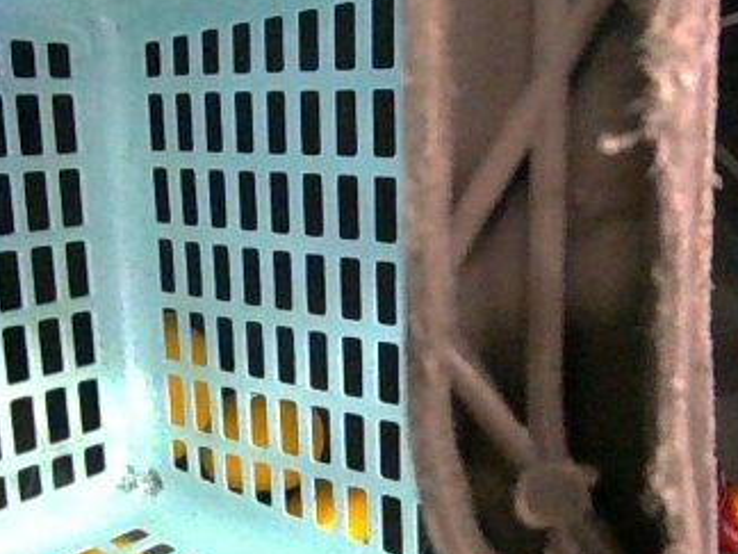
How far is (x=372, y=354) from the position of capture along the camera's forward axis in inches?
11.86

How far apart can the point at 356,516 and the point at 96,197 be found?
15.5cm

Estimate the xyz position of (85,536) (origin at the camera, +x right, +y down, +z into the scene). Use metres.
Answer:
(-0.108, 0.100, 0.354)

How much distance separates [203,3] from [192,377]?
5.56 inches

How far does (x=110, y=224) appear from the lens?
358 mm

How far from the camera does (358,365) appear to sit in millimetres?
309

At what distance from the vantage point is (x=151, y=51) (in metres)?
0.358

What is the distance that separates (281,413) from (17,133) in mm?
137

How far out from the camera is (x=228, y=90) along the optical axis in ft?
1.041

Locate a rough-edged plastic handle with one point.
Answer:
(561, 315)

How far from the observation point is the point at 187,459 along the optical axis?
371 mm

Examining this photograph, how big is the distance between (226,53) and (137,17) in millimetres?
41

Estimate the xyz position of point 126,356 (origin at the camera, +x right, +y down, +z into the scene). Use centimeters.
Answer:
(-9.6, 3.2, 37.0)

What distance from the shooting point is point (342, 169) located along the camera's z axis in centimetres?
29.6

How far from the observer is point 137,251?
14.23 inches
